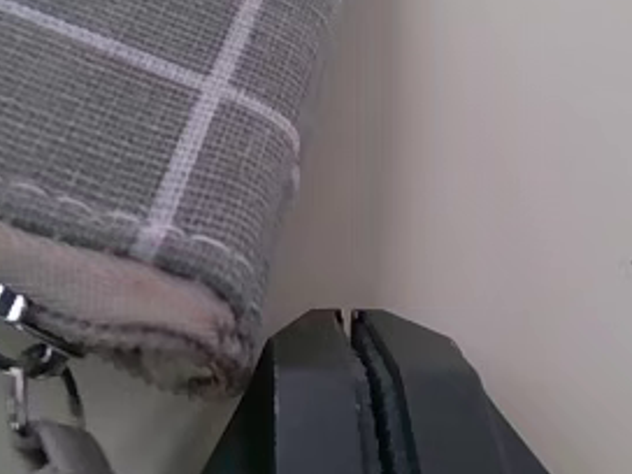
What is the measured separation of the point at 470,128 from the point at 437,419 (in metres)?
0.068

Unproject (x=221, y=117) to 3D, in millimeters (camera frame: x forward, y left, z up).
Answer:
(88, 9, 11)

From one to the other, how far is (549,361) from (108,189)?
57 millimetres

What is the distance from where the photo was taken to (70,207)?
0.248ft

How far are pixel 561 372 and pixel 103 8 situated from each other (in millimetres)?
65

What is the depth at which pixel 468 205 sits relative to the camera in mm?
121

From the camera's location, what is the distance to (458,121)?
5.11 inches

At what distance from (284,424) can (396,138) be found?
0.220 feet

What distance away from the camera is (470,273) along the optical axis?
4.50 inches

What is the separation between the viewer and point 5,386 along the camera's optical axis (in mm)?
87

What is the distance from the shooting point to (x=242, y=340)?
7.8cm

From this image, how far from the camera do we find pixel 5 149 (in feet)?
0.253

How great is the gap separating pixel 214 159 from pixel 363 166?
43 millimetres

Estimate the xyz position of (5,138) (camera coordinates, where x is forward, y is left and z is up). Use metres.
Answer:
(0.078, 0.027, 0.008)

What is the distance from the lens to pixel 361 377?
0.241 ft

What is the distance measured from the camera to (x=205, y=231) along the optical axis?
78 millimetres

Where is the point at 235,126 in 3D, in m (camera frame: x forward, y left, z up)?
(0.088, 0.008, 0.010)
